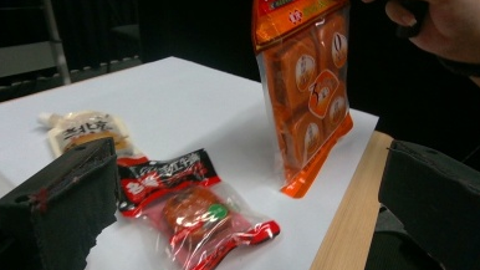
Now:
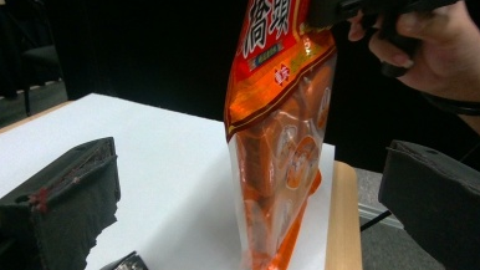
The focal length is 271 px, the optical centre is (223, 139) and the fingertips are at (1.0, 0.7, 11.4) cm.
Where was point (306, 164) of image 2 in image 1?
[330, 99]
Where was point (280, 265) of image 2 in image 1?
[307, 179]
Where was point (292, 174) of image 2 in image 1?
[315, 102]
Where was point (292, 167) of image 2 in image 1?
[314, 95]
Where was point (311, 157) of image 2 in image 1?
[335, 95]
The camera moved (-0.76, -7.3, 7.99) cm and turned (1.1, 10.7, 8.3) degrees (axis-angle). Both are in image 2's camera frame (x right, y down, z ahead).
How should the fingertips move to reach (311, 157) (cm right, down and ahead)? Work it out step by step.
In image 1: (335, 95)
Lens distortion: small
Without the rotation = (335, 95) rotated by (-1.1, -10.7, -8.3) degrees = (273, 91)
Parallax in y = 91 - 157 = -66 px
Pixels from centre = 91 - 139 = -48 px
Depth = (focal length · move down - pixels from centre · move ahead) / parallax = (271 · (-7.3) - (-48) · 7.99) / (-66) = (-1978.3 - (-383.52)) / (-66) = -1594.78 / (-66) = 24.2 cm
Right of the camera = (x - centre x) · depth / focal length = (311 - 223) · 24.2 / 271 = 7.9 cm
Down from the camera = (y - centre y) · depth / focal length = (157 - 139) · 24.2 / 271 = 1.6 cm
From the fingertips = (right, down, depth) - fingertips = (7.9, 1.6, 24.2) - (1.0, 0.7, 11.4) = (6.9, 0.9, 12.8) cm
Would closing now pinch that exact spot? no
